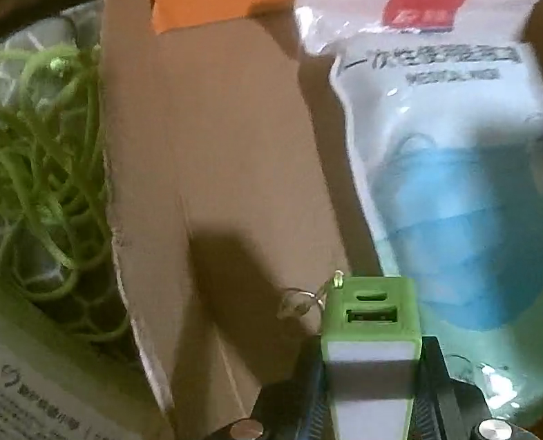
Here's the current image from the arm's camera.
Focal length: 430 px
<question>Could you check which is nearer to the camera, point 119,252 or point 293,203?</question>
<answer>point 119,252</answer>
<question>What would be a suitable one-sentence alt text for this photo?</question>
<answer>A gripper holds a small green and white object over a cardboard box with a plastic packet inside.</answer>
<question>How far from the camera would you say point 125,172 is? [inches]</question>
<answer>4.5 inches</answer>
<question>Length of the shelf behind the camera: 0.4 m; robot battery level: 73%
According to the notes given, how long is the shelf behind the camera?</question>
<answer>The shelf behind the camera is 0.4 m long.</answer>
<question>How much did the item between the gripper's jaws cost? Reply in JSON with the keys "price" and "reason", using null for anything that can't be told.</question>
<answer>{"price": null, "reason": "The photo doesn't show what the item cost."}</answer>
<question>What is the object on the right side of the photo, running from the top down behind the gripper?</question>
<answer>A clear plastic packet of blue medical masks</answer>
